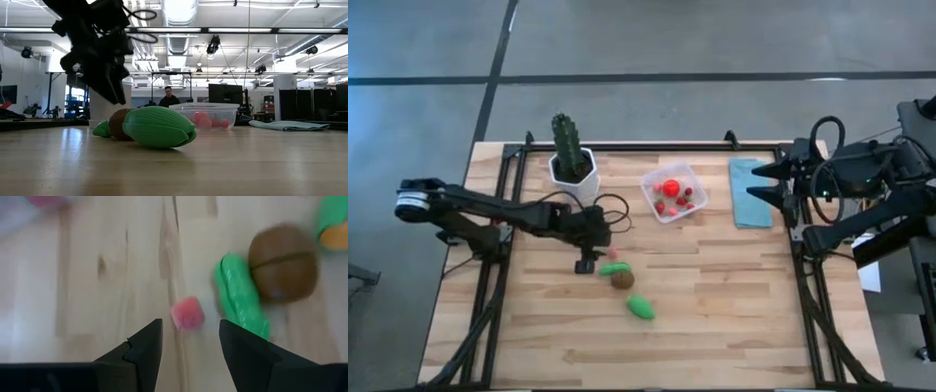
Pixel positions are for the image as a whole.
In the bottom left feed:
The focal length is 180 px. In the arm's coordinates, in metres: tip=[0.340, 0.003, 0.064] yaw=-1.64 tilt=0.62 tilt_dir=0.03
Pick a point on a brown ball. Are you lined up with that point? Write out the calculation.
Brown ball: at (283, 269)
Going straight down, the gripper lands at: (190, 333)
Error right in the image ~ 0.076 m
Error up in the image ~ 0.047 m
Image right, in the arm's axes = (cos(yaw), sin(yaw)) = (cos(-1.64), sin(-1.64)) = (-0.069, -0.998)
Image up, in the arm's axes = (-sin(yaw), cos(yaw)) = (0.998, -0.069)
Move = error right * image right + error up * image up = 0.076 * (-0.069, -0.998) + 0.047 * (0.998, -0.069) = (0.042, -0.079) m
Goal = tip + move = (0.340, 0.003) + (0.042, -0.079) = (0.382, -0.076) m
Length of the move = sqrt(0.042**2 + (-0.079)**2) = 0.089 m
Lined up (within 0.02 m)? 0.089 >= 0.02, so no
